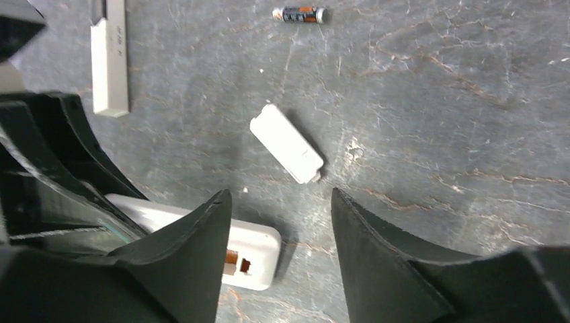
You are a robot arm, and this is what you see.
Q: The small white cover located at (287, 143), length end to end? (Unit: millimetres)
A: 64
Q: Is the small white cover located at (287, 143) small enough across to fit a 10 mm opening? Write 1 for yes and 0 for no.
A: 0
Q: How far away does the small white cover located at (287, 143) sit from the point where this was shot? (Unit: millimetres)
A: 206
